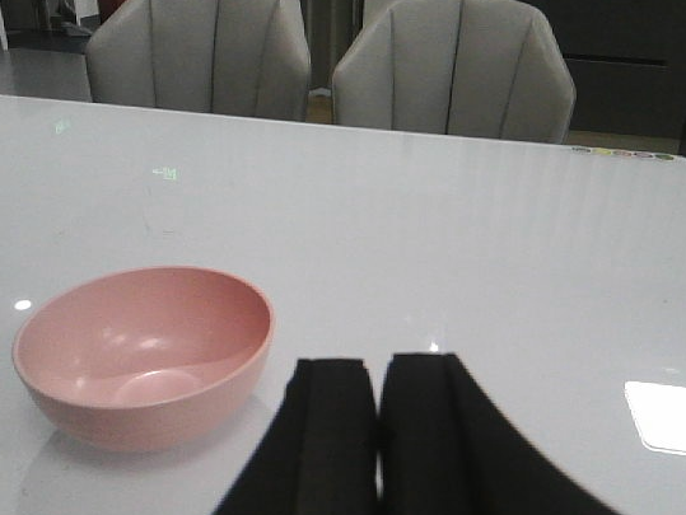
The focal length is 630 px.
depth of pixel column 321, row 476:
0.085 m
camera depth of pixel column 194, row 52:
1.428 m
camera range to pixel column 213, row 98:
1.465 m
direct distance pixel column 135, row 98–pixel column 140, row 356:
1.139 m
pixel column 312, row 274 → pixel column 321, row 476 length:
0.456 m
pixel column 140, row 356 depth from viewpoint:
0.403 m
